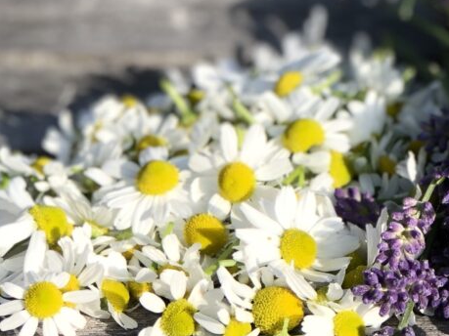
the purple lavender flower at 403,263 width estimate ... 0.018 m.
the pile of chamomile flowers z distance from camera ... 0.387 m.
